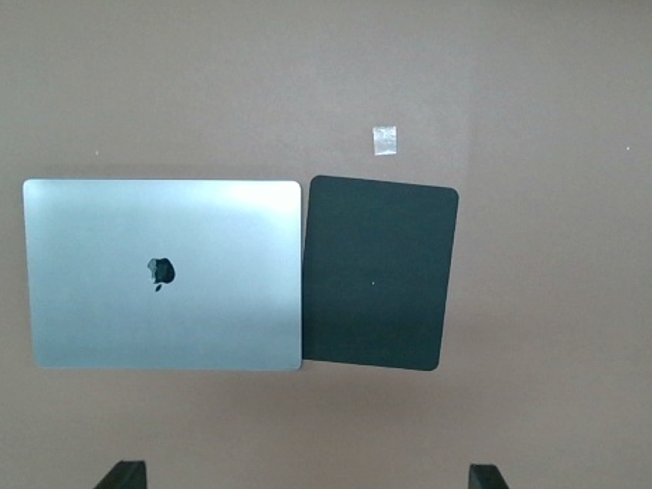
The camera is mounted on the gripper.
Q: What is the depth value of the laptop at (163, 276), in centimeters? Tell me briefly.
A: 60.0 centimeters.
Q: please estimate depth for the surface at (353, 181)
Give it in centimeters. Tell me briefly.
A: The depth is 59.7 centimeters.
Q: Say the depth of the surface at (190, 479). Give it in centimeters. Tell me briefly.
A: Somewhere near 63.2 centimeters.
Q: What's the depth to the surface at (174, 350), in centimeters? Tell me briefly.
A: Looks like 61.1 centimeters.
Q: How far back from the lens is the surface at (513, 41), in centimeters? Tell me briefly.
A: Around 58.1 centimeters.
Q: What's the distance from my viewpoint to the surface at (613, 405), in centimeters? Tell me briefly.
A: Close to 60.9 centimeters.
